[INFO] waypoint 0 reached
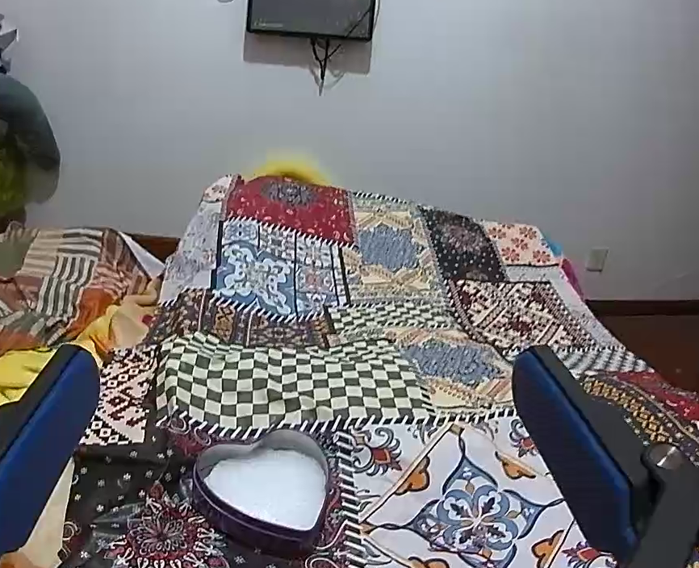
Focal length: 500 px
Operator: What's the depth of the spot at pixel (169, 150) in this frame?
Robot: 157.5 centimetres
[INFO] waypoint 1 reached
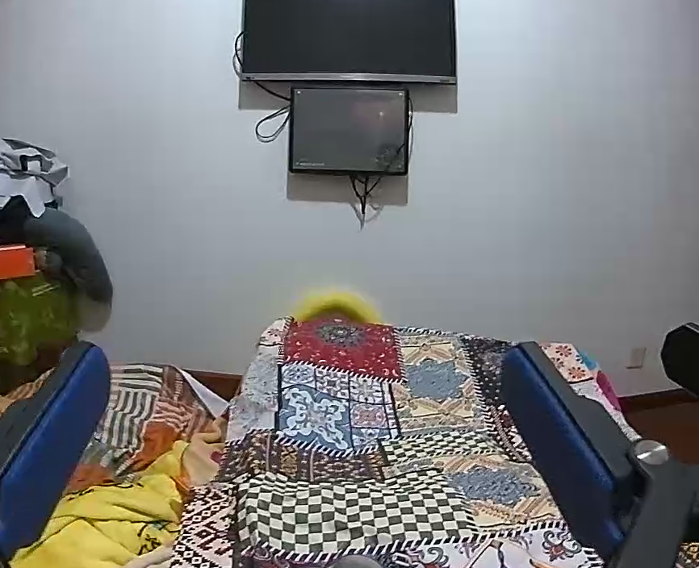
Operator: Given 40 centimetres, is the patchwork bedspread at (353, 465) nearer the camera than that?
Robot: nope
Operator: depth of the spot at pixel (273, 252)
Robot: 173.2 centimetres
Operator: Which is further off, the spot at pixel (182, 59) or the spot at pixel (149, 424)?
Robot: the spot at pixel (182, 59)
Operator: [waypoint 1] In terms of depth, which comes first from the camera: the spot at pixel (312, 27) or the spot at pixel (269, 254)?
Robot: the spot at pixel (312, 27)
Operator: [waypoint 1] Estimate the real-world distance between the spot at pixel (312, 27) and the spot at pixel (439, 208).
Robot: 75.8 centimetres
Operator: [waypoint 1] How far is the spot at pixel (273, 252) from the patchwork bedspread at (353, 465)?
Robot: 111.6 centimetres
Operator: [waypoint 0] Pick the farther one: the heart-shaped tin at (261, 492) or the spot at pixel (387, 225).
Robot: the spot at pixel (387, 225)
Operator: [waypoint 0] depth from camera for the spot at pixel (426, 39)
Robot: 146.5 centimetres
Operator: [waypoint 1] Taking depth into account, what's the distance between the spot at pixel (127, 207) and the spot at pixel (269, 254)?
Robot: 56.4 centimetres
